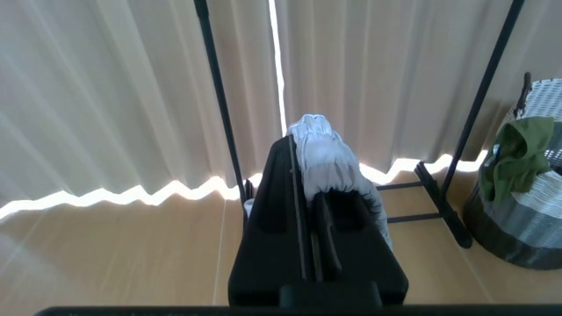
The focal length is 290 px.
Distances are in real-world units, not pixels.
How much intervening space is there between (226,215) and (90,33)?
74.0cm

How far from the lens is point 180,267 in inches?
38.97

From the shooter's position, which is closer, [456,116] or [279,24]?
[279,24]

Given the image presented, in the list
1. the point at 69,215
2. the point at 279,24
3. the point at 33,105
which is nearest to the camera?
the point at 279,24

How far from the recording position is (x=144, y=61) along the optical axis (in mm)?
838

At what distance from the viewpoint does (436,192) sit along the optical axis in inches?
43.07

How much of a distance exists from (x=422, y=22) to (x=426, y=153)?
1.769 feet

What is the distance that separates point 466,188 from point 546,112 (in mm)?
353

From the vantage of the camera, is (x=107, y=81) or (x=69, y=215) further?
(x=69, y=215)

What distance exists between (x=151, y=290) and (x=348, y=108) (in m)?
0.905

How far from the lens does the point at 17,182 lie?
1.176 m

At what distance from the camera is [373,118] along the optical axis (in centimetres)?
104.8

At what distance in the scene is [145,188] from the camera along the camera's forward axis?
1197mm

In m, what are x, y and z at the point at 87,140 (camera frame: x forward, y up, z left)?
(1.043, 0.064, 0.703)

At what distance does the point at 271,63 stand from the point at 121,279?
2.903 ft

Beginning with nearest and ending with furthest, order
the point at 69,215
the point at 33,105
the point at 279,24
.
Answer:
the point at 279,24, the point at 33,105, the point at 69,215

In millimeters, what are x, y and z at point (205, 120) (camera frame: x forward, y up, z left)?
(1016, 134, 259)

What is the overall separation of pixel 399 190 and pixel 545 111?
520 millimetres

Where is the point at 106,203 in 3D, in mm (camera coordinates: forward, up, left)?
(1239, -195, 750)

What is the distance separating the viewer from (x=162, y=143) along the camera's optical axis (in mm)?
1087

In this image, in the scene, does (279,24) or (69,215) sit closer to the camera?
(279,24)

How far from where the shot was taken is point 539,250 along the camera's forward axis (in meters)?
0.766

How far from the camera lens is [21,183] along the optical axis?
1185 millimetres
